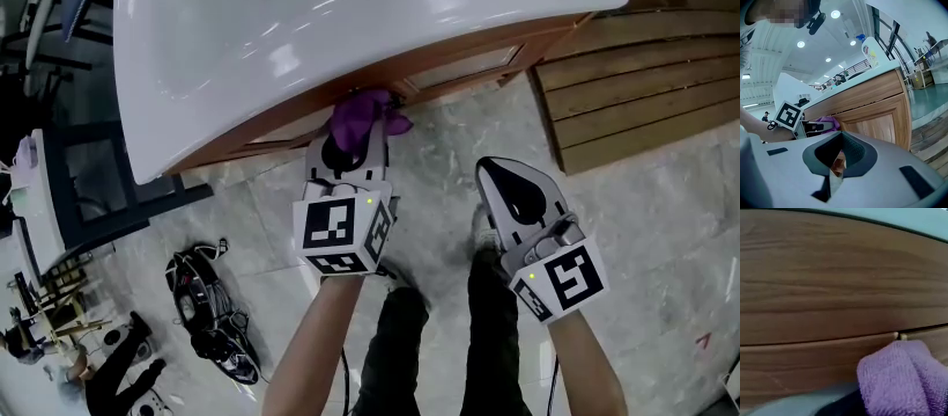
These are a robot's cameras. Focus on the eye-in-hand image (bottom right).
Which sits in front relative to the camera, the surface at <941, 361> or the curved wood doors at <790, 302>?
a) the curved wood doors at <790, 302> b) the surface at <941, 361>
a)
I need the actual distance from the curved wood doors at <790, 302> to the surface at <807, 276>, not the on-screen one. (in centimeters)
1.6 centimeters
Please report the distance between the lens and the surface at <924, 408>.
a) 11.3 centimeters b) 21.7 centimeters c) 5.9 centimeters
c)
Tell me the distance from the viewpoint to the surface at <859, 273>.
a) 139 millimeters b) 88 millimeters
b)
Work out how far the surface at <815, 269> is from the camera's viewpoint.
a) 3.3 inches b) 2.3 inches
a)
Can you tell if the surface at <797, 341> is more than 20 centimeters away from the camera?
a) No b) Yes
a)
